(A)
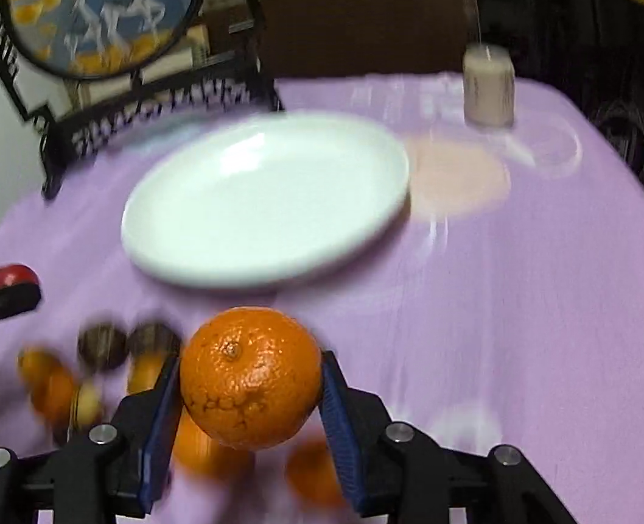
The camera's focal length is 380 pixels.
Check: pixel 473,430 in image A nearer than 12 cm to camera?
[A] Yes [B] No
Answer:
[B]
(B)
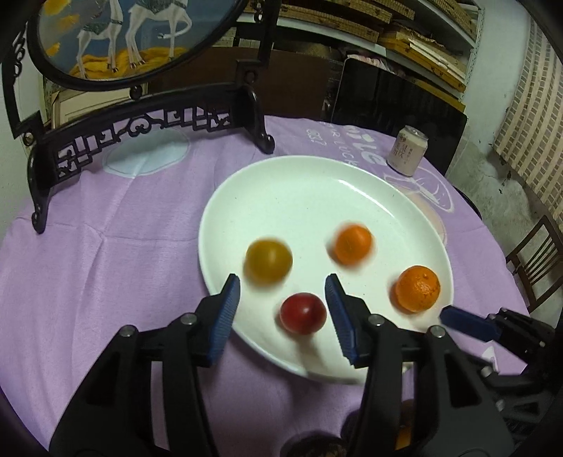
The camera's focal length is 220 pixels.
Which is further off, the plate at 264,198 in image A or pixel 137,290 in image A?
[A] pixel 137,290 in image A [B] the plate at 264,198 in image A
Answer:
[B]
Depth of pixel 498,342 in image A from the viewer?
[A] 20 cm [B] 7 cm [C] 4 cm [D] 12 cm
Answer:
[A]
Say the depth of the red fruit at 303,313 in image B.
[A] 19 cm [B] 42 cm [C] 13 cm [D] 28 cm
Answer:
[C]
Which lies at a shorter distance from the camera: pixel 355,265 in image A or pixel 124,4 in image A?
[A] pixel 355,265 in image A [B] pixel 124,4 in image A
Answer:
[A]
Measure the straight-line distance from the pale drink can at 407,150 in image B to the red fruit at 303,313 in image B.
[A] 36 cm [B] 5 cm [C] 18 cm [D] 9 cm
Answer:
[A]
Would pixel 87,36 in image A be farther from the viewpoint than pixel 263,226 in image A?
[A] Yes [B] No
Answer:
[A]
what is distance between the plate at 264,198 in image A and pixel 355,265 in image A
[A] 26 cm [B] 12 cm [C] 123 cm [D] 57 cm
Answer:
[B]
